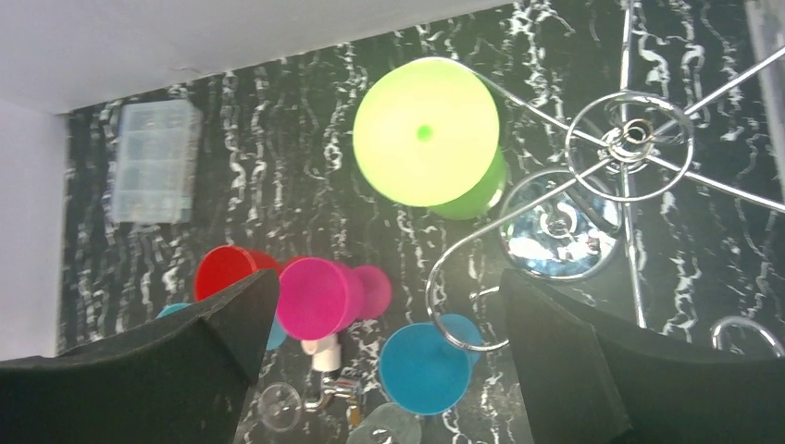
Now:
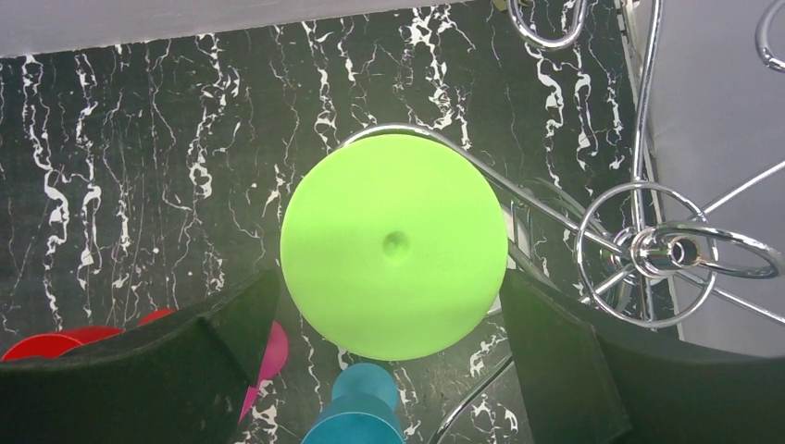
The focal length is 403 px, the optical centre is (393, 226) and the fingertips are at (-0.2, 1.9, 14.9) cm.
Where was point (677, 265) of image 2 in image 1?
[637, 143]
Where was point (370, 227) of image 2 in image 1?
[409, 121]
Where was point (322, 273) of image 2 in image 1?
[379, 148]
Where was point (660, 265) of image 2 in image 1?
[627, 147]
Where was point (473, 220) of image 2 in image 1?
[476, 113]
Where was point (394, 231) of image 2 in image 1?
[424, 125]
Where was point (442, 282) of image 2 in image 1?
[453, 156]
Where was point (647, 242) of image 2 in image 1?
[619, 132]
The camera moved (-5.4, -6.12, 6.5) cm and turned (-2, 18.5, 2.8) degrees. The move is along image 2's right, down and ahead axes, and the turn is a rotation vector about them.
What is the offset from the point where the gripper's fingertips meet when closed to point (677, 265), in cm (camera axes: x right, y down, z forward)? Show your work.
Same point in image 1: (637, 143)
Lens distortion: small
With the camera's turn undone = (637, 143) rotated by (2, -18.5, -2.8) degrees = (481, 132)
Parallax in x = 481 - 677 = -196 px
Pixels from centre = 481 - 393 = 88 px
Depth = (focal length * move right - pixels from centre * move ahead) / parallax = (403 * (-5.4) - 88 * 6.5) / (-196) = (-2176.2 - 572) / (-196) = -2748.2 / (-196) = 14.0 cm
Right of the camera = (x - centre x) * depth / focal length = (677 - 393) * 14.0 / 403 = 9.9 cm
Down from the camera = (y - centre y) * depth / focal length = (265 - 226) * 14.0 / 403 = 1.4 cm
Offset = (right, down, depth) - fingertips = (9.9, 1.4, 14.0) - (-0.2, 1.9, 14.9) = (10.1, -0.5, -0.9) cm
Between the fingers? no
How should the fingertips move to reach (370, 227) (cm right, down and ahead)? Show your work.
Same point in image 1: (409, 121)
Lens distortion: small
With the camera's turn undone = (409, 121) rotated by (2, -18.5, -2.8) degrees = (269, 103)
Parallax in y = 103 - 227 = -124 px
Pixels from centre = 103 - 226 = -123 px
Depth = (focal length * move down - pixels from centre * move ahead) / parallax = (403 * (-6.12) - (-123) * 6.5) / (-124) = (-2466.36 - (-799.5)) / (-124) = -1666.86 / (-124) = 13.4 cm
Right of the camera = (x - centre x) * depth / focal length = (370 - 393) * 13.4 / 403 = -0.8 cm
Down from the camera = (y - centre y) * depth / focal length = (227 - 226) * 13.4 / 403 = 0.0 cm
Offset = (right, down, depth) - fingertips = (-0.8, 0.0, 13.4) - (-0.2, 1.9, 14.9) = (-0.6, -1.9, -1.5) cm
Between the fingers? no
